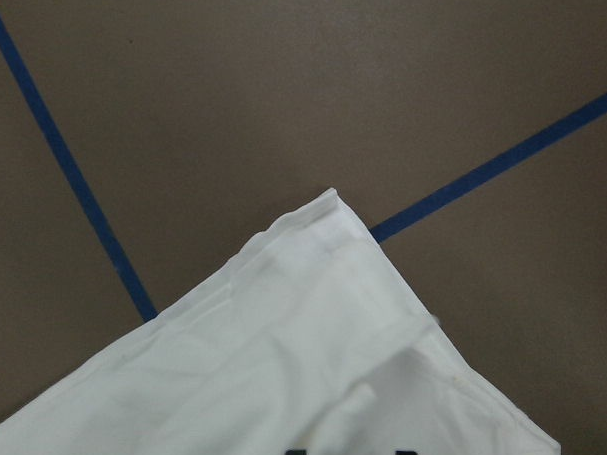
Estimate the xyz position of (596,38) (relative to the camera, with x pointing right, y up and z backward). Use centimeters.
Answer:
(17.2, 11.1, -26.8)

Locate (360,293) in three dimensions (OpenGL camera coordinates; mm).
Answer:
(36, -42, -290)

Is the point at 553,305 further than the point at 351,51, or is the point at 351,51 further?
the point at 351,51

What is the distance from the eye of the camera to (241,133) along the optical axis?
28.6 centimetres

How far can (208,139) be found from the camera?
28.8 cm

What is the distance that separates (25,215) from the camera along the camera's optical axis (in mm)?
297

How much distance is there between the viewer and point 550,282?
0.260 m

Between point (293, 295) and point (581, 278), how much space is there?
0.164m

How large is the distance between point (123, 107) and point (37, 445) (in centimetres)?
21.4

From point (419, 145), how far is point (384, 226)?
0.053 m

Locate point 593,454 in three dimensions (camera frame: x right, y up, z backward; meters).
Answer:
(0.159, -0.125, -0.250)

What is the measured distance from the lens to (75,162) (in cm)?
29.6

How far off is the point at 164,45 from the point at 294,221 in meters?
0.142

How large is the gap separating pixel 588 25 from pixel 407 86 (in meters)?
0.111

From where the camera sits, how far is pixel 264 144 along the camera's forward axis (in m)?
0.284

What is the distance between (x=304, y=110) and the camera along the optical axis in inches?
11.13

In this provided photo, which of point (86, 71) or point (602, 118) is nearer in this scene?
point (602, 118)

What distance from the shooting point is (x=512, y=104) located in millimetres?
270

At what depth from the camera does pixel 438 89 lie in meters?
0.275

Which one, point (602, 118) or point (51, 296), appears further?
point (51, 296)

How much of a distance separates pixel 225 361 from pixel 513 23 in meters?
0.265
